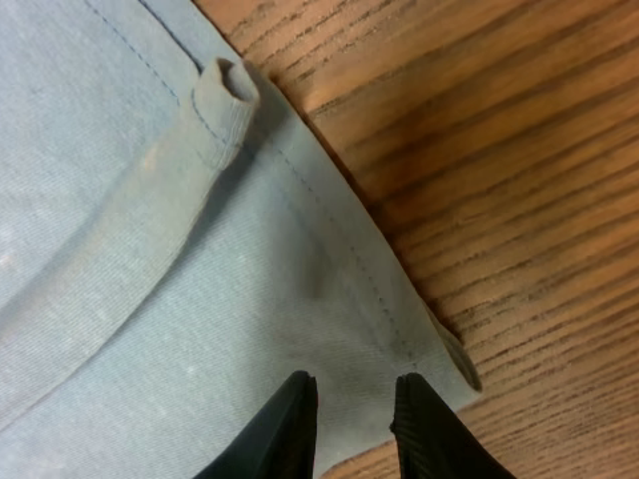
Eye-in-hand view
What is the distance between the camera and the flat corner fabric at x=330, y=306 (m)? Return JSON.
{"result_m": 0.122}

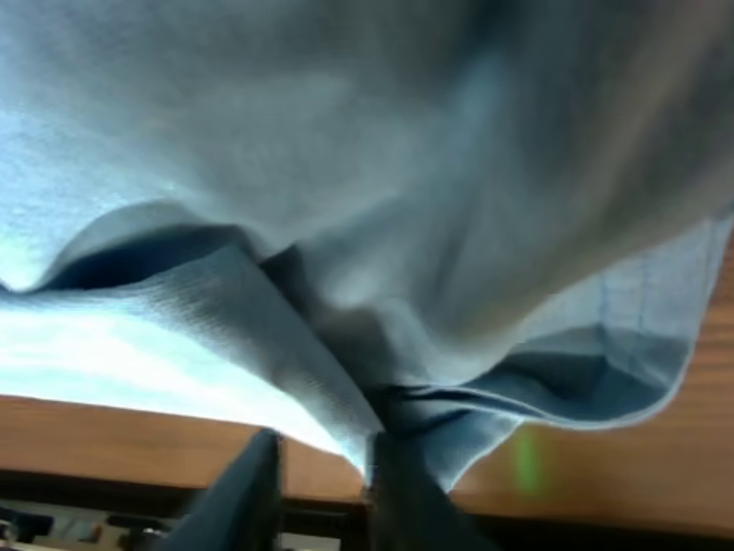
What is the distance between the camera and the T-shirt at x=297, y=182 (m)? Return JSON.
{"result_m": 0.079}

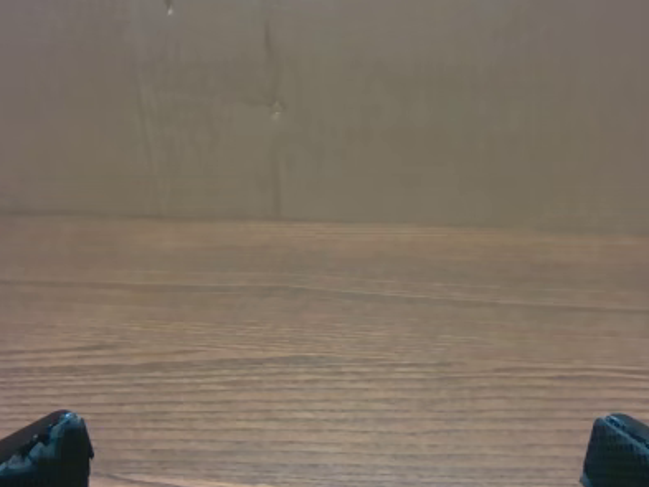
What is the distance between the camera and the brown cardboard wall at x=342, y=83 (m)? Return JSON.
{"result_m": 0.569}

